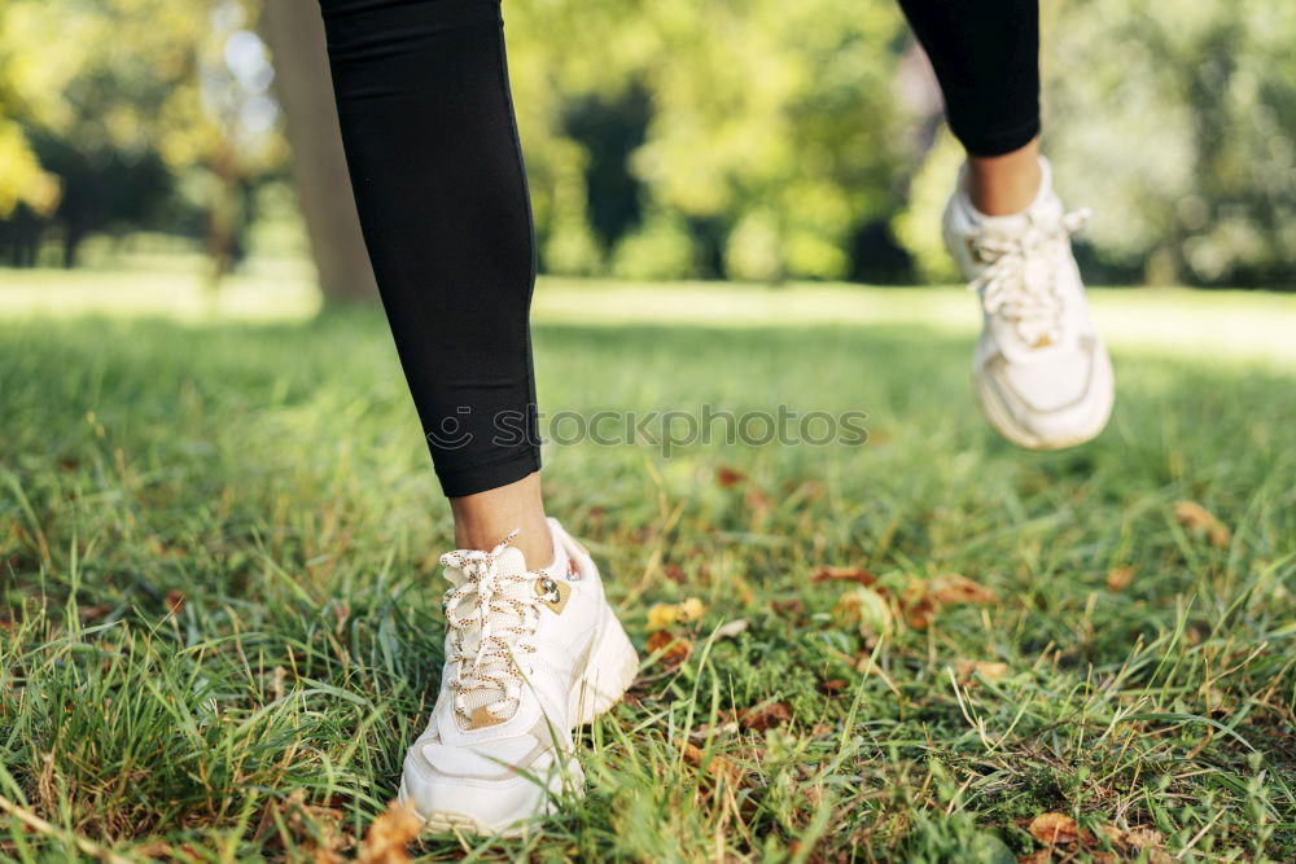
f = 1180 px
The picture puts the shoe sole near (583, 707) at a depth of 79.2 centimeters.
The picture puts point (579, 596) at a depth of 80.9 centimeters.
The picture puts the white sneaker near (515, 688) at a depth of 74.7 centimeters.
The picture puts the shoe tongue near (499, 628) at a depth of 76.3 centimeters.
